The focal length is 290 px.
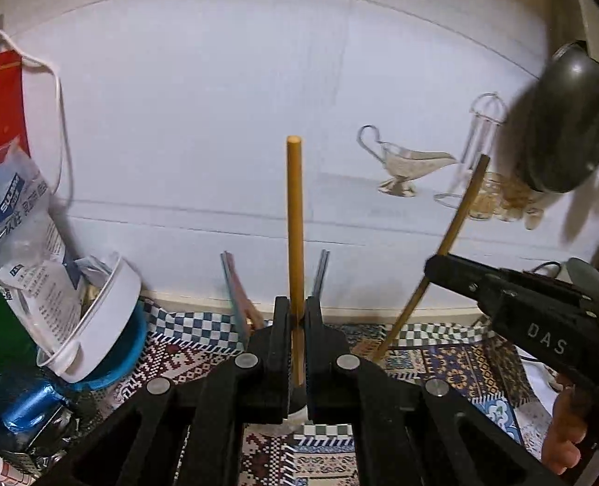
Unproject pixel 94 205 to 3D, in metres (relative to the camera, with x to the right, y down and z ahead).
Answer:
(-0.284, -0.050, 0.319)

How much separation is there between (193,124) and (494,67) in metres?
0.36

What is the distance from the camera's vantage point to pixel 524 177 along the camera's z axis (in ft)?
0.99

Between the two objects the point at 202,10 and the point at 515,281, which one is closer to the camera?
the point at 515,281

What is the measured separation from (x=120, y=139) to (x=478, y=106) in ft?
1.40

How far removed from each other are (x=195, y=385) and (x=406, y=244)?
0.36 metres

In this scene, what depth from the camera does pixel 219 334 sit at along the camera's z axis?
1.370 ft

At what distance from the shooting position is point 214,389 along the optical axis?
0.221ft

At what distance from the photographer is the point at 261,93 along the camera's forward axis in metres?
0.26

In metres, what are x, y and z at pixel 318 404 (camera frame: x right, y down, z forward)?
(0.005, 0.043, 0.067)

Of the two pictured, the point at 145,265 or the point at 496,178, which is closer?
the point at 496,178

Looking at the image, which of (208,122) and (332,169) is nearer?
(208,122)

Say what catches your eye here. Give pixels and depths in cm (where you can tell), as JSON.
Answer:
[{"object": "light yellow wooden chopstick", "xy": [294, 232]}, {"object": "clear printed plastic bag", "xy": [16, 232]}, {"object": "blue lid", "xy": [117, 356], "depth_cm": 30.1}]

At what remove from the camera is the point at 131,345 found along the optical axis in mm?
318

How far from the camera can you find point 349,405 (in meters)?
0.07

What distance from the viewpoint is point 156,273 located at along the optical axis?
1.294 feet

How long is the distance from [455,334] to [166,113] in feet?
1.94

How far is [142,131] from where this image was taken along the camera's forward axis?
26.9 cm
